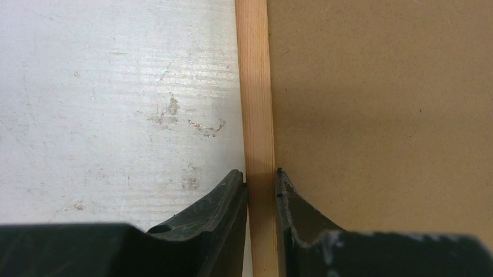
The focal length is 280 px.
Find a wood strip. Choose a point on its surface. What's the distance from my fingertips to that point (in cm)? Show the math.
Where the fingertips would meet: at (259, 176), depth: about 14.9 cm
Wood strip: at (254, 102), depth: about 14.2 cm
Ahead = object depth - fingertip depth = 14.2 - 14.9 = -0.7 cm
Right of the fingertips: about -0.2 cm
Down from the fingertips: about -3.8 cm
Total distance = sqrt(ahead^2 + right^2 + down^2) = sqrt((-0.7)^2 + (-0.2)^2 + (-3.8)^2) = 3.9 cm
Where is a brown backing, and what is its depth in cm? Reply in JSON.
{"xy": [410, 62], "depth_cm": 15.0}
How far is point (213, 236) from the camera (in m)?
0.068
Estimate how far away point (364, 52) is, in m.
0.147
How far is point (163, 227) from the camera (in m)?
0.075
